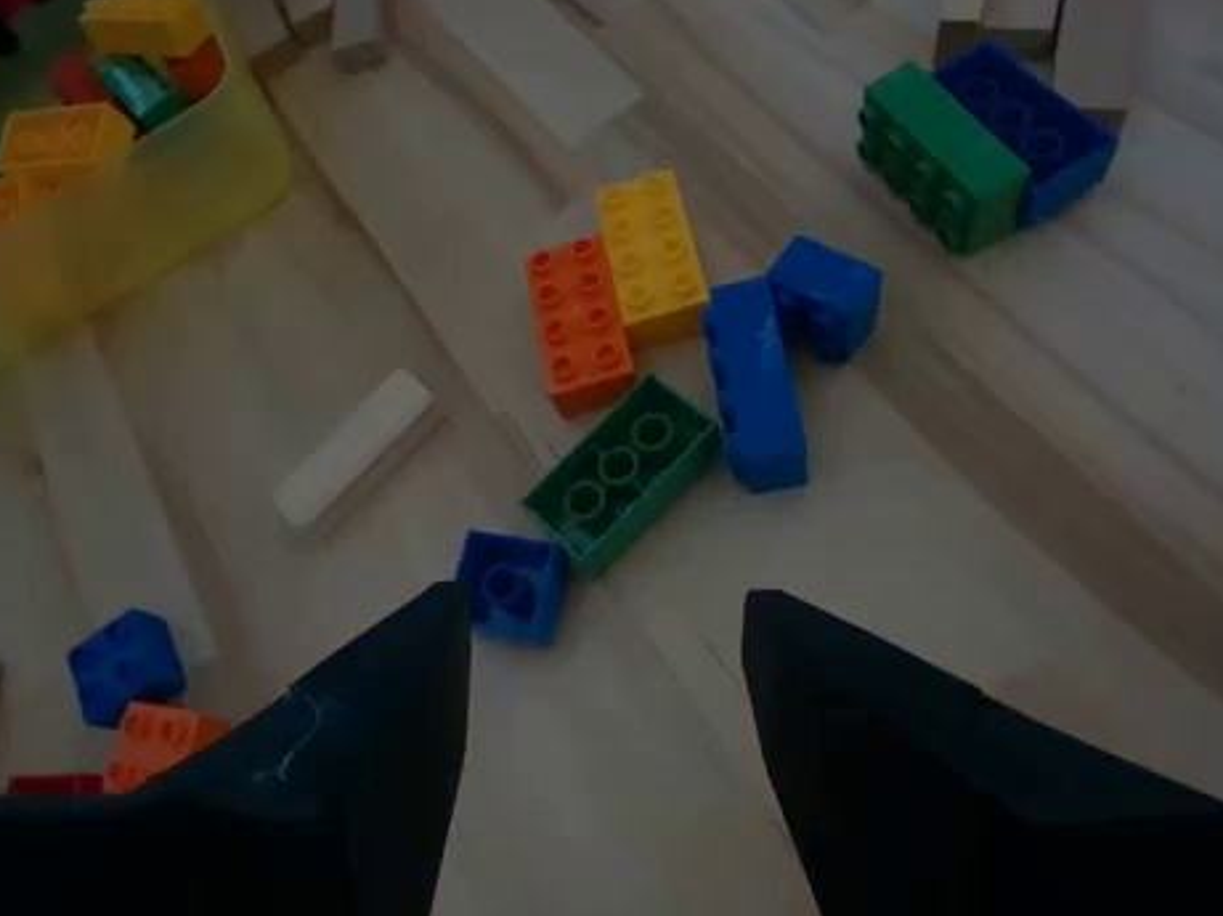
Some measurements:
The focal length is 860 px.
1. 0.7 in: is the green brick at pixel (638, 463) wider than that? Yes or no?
Yes.
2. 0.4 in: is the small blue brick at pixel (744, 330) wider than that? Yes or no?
Yes.
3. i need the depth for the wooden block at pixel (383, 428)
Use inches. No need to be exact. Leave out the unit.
13
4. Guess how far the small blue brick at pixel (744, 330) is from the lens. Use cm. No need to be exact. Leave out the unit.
28
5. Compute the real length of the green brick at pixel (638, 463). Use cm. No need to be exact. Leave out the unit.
6
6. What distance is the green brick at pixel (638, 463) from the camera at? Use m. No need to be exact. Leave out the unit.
0.29
